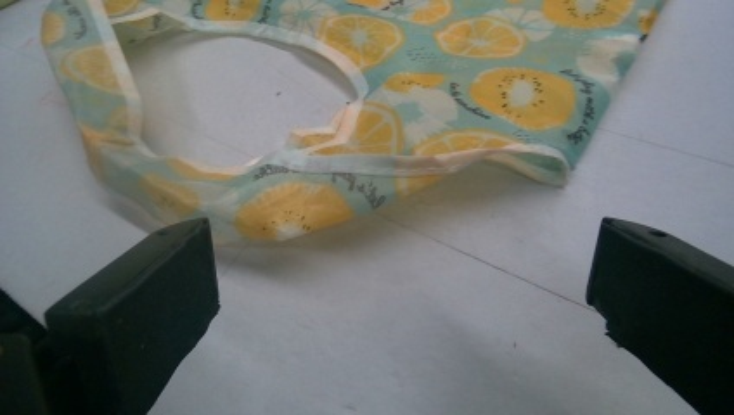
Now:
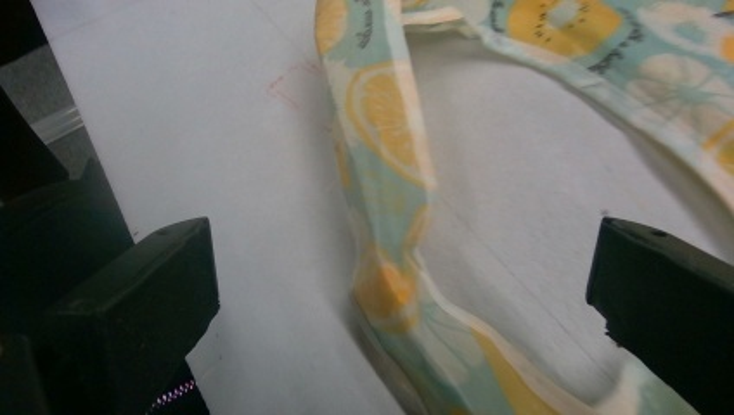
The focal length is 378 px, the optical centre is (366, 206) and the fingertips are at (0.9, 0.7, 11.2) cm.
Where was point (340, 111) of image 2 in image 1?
[59, 72]
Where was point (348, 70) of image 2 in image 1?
[66, 50]
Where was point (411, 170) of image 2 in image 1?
[114, 90]
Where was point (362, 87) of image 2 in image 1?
[75, 56]
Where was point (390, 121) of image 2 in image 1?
[98, 70]
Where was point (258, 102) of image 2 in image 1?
[33, 112]
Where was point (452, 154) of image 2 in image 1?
[180, 96]
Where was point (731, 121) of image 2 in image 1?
[323, 20]
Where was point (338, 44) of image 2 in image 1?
[59, 40]
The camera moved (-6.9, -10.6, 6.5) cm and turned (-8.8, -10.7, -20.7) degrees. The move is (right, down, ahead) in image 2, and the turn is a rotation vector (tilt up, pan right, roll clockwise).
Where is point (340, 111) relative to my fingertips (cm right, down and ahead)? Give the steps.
Match in image 1: (59, 72)
Lens distortion: small
With the camera's turn undone = (59, 72) rotated by (8.8, 10.7, 20.7) degrees = (213, -65)
Shift in y = -65 - 111 = -176 px
Pixels from centre = -65 - 206 = -271 px
Depth = (focal length × move down - pixels from centre × move ahead) / shift = (378 × (-10.6) - (-271) × 6.5) / (-176) = (-4006.8 - (-1761.5)) / (-176) = -2245.3 / (-176) = 12.8 cm
Right of the camera = (x - centre x) × depth / focal length = (340 - 366) × 12.8 / 378 = -0.9 cm
Down from the camera = (y - centre y) × depth / focal length = (111 - 206) × 12.8 / 378 = -3.2 cm
Offset = (right, down, depth) - fingertips = (-0.9, -3.2, 12.8) - (0.9, 0.7, 11.2) = (-1.8, -3.9, 1.6) cm
Is that point where the fingertips would close? no
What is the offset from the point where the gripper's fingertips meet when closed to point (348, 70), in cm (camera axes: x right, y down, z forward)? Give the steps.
Match in image 1: (66, 50)
Lens distortion: small
With the camera's turn undone = (66, 50) rotated by (8.8, 10.7, 20.7) degrees = (224, -86)
Shift in y = -86 - 70 = -156 px
Pixels from centre = -86 - 206 = -292 px
Depth = (focal length × move down - pixels from centre × move ahead) / shift = (378 × (-10.6) - (-292) × 6.5) / (-156) = (-4006.8 - (-1898)) / (-156) = -2108.8 / (-156) = 13.5 cm
Right of the camera = (x - centre x) × depth / focal length = (348 - 366) × 13.5 / 378 = -0.6 cm
Down from the camera = (y - centre y) × depth / focal length = (70 - 206) × 13.5 / 378 = -4.9 cm
Offset = (right, down, depth) - fingertips = (-0.6, -4.9, 13.5) - (0.9, 0.7, 11.2) = (-1.5, -5.6, 2.3) cm
Is that point where the fingertips would close? no
